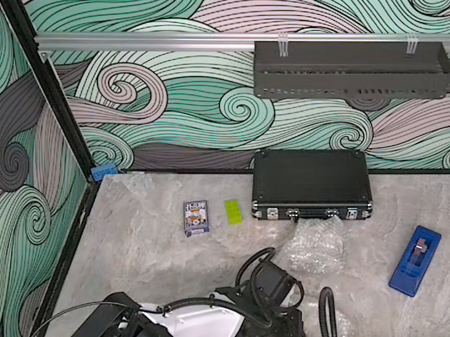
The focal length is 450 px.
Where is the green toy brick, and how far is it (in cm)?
(234, 211), 113.9 cm
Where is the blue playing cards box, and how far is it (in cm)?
(195, 214), 112.0 cm
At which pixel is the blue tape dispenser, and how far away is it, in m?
(420, 252), 0.998 m
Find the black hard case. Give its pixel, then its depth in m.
(296, 184), 1.146 m
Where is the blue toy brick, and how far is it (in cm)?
(98, 172), 124.6 cm
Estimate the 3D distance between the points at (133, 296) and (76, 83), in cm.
52.7
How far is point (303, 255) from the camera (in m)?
0.970
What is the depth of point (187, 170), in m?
1.270
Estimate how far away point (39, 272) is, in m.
1.029
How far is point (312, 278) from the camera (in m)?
1.018
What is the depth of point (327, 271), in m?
0.969
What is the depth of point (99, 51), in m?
1.016
